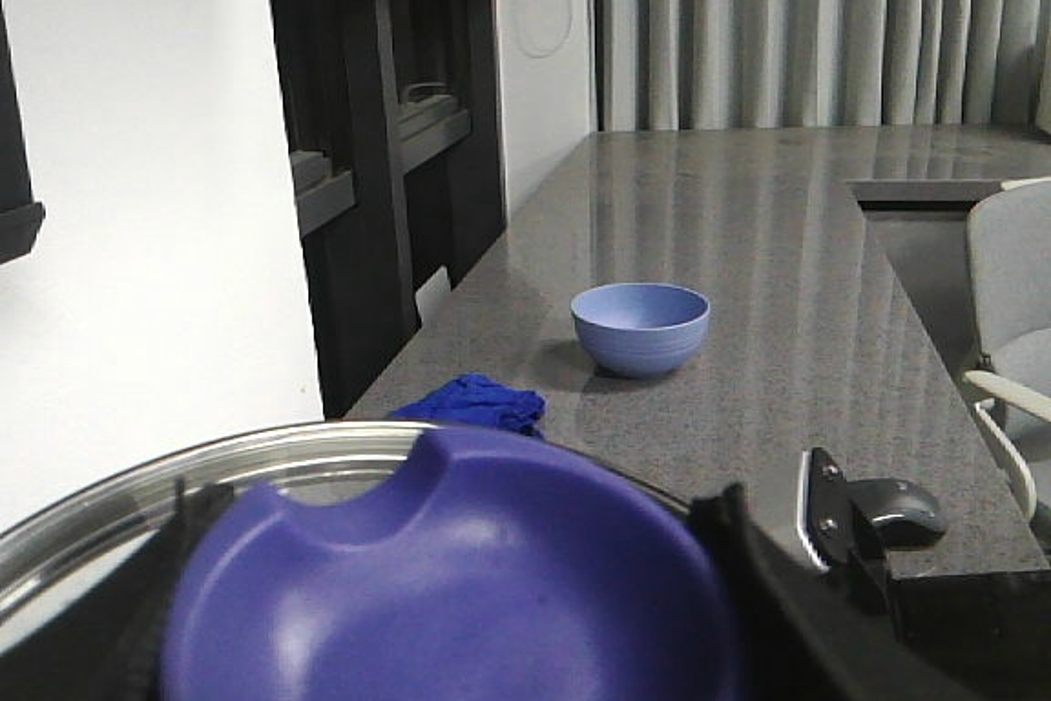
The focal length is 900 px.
(1) How broad is the pale blue ribbed cup?
Solution: About 13.5 centimetres
(2) what depth is the dark blue cloth at
Solution: About 86.6 centimetres
